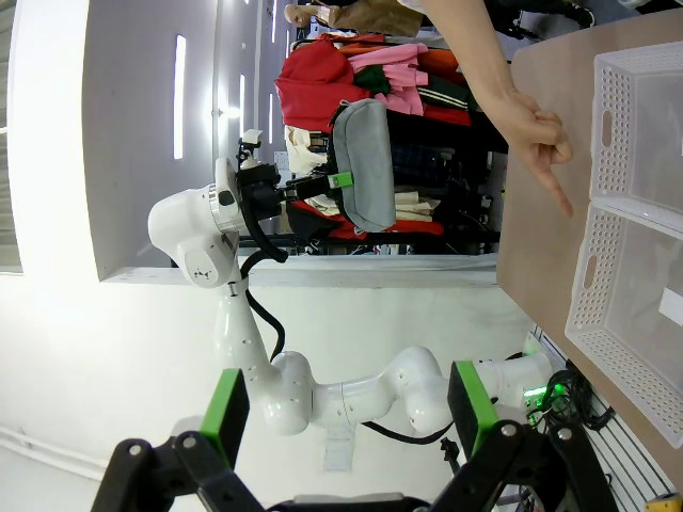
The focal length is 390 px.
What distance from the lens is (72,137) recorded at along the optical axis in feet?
5.083

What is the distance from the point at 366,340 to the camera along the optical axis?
1.895 meters

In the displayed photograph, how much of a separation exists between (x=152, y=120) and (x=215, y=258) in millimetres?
2404

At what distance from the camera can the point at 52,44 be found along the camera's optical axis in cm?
135.8

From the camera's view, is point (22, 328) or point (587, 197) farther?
point (22, 328)

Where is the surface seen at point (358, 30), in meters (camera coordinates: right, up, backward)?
(0.097, 1.948, -2.823)

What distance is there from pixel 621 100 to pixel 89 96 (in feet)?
7.249

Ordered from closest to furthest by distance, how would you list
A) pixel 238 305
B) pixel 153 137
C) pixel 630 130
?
pixel 630 130
pixel 238 305
pixel 153 137

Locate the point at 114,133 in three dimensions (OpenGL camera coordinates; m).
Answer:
(-1.378, 0.775, -1.927)

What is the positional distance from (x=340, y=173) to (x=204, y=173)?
11.584 ft

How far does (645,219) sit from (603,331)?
0.223 m

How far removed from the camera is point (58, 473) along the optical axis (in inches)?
81.10

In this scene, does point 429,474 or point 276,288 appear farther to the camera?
point 429,474

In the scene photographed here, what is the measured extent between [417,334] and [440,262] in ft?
1.564

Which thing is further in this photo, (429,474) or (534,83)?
(429,474)

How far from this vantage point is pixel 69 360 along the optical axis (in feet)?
6.137

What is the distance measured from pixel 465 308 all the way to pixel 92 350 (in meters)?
2.094

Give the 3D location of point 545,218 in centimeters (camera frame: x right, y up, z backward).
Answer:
(40.3, 9.3, -70.9)

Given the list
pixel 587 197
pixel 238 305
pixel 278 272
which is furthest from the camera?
pixel 278 272

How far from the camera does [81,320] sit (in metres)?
1.817

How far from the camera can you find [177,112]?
114.54 inches

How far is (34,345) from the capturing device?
5.996 feet

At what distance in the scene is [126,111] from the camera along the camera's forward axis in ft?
6.734
